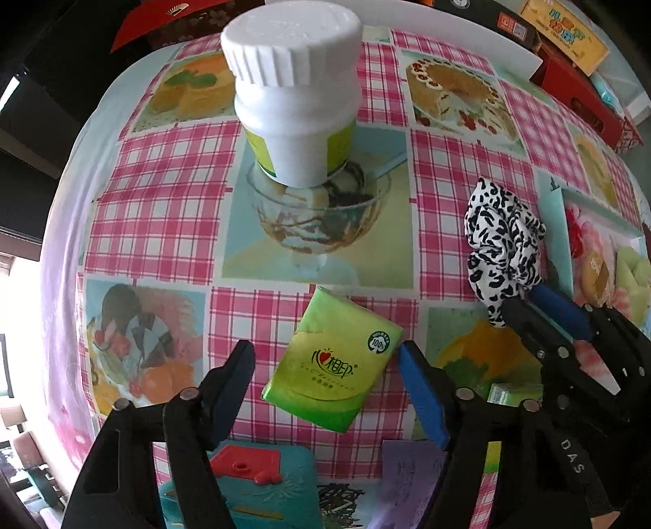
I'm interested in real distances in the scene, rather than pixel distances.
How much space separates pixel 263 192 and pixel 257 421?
5.62 inches

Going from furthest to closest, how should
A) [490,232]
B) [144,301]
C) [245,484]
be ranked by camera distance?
1. [144,301]
2. [490,232]
3. [245,484]

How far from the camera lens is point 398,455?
119 mm

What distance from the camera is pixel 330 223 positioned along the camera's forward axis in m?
0.145

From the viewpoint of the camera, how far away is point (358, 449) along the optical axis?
129 millimetres

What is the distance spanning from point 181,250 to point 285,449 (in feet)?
0.456

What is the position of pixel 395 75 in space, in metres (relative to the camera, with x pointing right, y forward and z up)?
(0.062, 0.157, 0.178)

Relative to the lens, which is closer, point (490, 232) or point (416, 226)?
point (490, 232)

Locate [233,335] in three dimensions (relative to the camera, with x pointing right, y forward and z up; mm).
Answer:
(-53, 137, -32)

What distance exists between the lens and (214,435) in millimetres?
55

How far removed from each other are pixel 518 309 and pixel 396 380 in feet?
0.266

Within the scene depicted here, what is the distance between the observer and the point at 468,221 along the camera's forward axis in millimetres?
131

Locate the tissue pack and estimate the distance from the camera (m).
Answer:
(332, 362), 0.111 m

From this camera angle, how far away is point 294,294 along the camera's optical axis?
0.139 meters

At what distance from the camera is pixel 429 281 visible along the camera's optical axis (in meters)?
0.139

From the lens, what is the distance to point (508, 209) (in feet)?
0.368

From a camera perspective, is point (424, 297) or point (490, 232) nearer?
point (490, 232)

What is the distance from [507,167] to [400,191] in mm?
108
